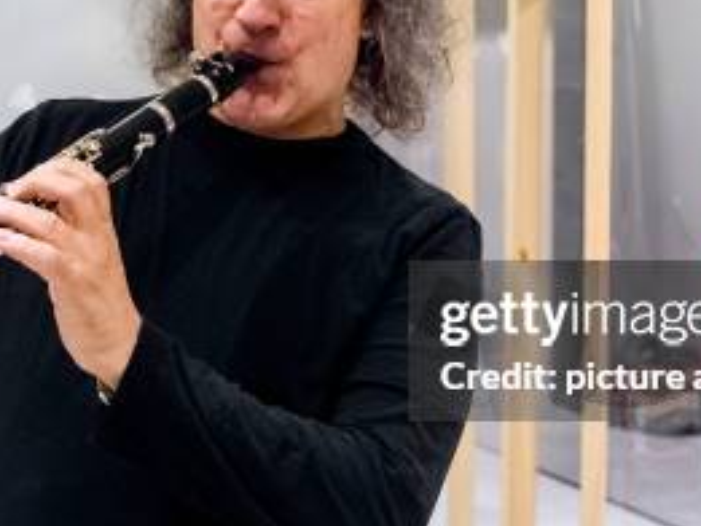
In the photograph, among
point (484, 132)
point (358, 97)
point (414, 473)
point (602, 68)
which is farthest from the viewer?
point (484, 132)

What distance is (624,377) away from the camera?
2.65 meters

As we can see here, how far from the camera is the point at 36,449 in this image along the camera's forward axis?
4.38 ft

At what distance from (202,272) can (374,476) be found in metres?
0.27

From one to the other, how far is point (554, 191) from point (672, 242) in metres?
2.49

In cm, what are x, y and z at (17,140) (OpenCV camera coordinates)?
(-34, -13, 149)

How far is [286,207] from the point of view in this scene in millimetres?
1391

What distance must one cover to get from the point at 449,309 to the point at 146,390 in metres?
0.66

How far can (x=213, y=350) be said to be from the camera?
1340mm

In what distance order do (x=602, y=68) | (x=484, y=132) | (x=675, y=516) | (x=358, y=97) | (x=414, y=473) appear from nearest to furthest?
1. (x=414, y=473)
2. (x=358, y=97)
3. (x=602, y=68)
4. (x=675, y=516)
5. (x=484, y=132)

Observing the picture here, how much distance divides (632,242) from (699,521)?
1235 millimetres

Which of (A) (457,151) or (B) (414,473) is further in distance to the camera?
(A) (457,151)

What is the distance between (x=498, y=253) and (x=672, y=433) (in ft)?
5.36

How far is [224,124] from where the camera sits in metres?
1.44

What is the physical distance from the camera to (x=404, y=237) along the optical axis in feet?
4.48

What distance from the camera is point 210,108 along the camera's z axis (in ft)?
4.49

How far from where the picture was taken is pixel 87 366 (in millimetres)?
1141

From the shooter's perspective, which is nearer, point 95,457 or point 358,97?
point 95,457

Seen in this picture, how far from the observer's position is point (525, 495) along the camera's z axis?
300 cm

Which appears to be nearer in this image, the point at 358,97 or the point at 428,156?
the point at 358,97

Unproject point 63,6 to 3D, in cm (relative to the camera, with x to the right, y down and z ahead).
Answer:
(-54, -48, 273)

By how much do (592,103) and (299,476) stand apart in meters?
1.68

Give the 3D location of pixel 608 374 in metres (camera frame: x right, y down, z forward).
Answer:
(0.45, 0.20, 2.64)
